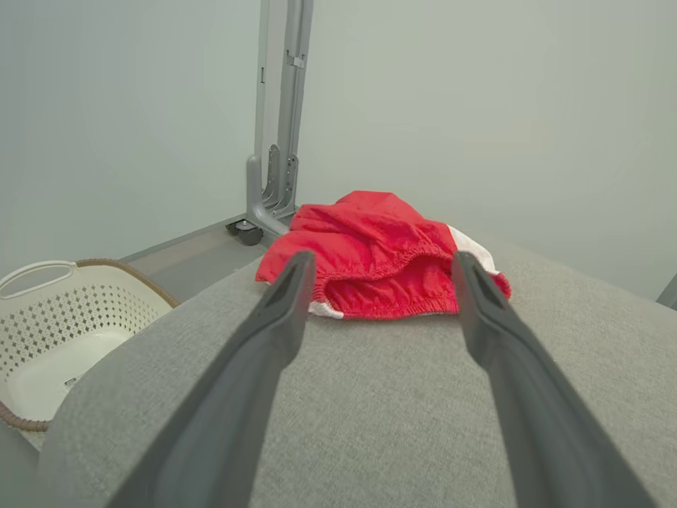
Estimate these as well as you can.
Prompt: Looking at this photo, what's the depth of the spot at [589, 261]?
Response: Around 0.679 meters.

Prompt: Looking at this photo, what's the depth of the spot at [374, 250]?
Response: Around 0.329 meters.

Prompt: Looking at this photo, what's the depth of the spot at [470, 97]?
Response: Around 0.683 meters.

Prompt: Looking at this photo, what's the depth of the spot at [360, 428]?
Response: Around 0.223 meters.

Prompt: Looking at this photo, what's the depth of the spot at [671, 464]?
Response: Around 0.208 meters.

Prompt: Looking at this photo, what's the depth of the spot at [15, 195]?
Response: Around 0.567 meters.

